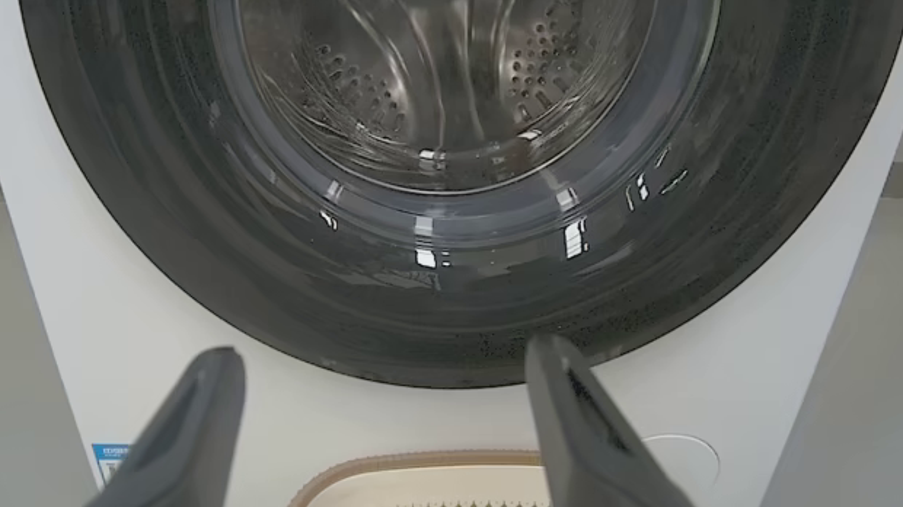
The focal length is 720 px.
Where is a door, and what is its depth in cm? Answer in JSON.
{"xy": [787, 92], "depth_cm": 41.5}
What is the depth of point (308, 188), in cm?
47.9
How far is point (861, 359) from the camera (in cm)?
90.0
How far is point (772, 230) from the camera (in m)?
0.449
